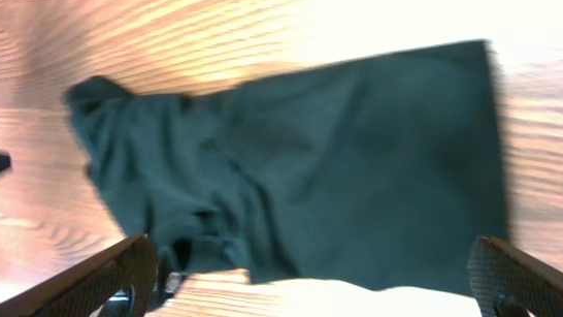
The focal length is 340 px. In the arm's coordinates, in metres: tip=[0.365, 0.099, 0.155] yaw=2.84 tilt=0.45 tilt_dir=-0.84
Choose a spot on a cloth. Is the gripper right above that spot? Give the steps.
Cloth: pixel (319, 172)
Going straight down, the gripper lands at: (398, 137)
Error right in the picture ≈ -0.055 m
Error up in the picture ≈ -0.031 m
Picture right, in the arm's axes = (cos(yaw), sin(yaw)) = (cos(2.84), sin(2.84)) = (-0.955, 0.297)
Picture up, in the arm's axes = (-sin(yaw), cos(yaw)) = (-0.297, -0.955)
Move = error right × picture right + error up × picture up = -0.055 × (-0.955, 0.297) + (-0.031) × (-0.297, -0.955) = (0.062, 0.013) m
Goal = tip + move = (0.365, 0.099) + (0.062, 0.013) = (0.427, 0.112) m
Length of the move = √(0.062² + 0.013²) = 0.063 m
Lined up (within 0.02 m)? 0.063 ≥ 0.02, so no
